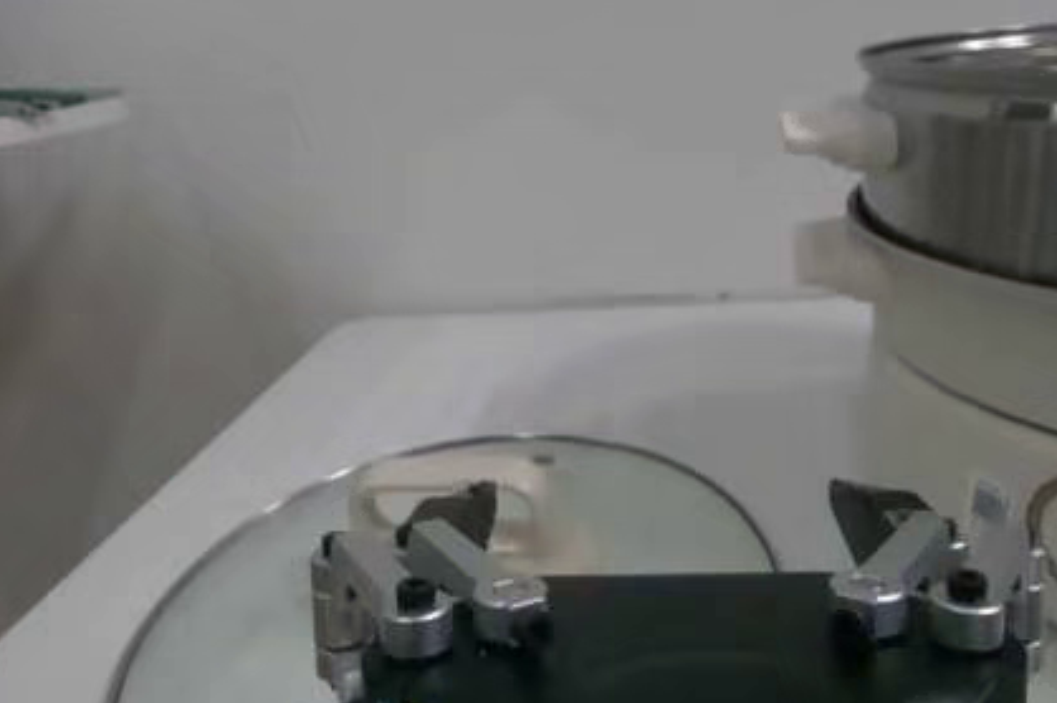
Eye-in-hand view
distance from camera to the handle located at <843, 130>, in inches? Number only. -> 13.6
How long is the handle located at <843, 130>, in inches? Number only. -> 2.1
